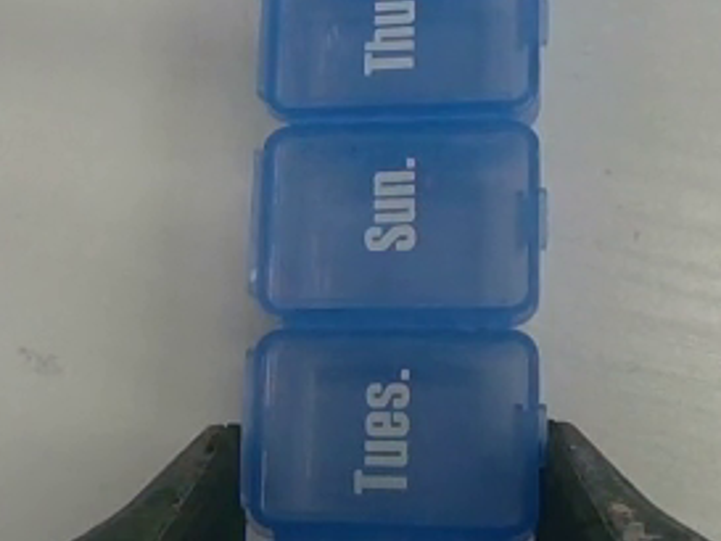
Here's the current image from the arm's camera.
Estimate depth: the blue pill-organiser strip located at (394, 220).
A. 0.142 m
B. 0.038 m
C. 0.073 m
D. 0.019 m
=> A
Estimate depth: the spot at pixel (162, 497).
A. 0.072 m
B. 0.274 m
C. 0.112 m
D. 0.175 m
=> C
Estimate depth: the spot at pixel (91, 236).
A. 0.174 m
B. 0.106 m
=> A
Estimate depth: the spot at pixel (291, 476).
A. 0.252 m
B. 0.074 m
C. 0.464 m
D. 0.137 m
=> D
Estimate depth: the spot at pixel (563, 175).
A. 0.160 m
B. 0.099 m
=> A
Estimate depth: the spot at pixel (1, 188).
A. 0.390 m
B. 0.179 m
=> B
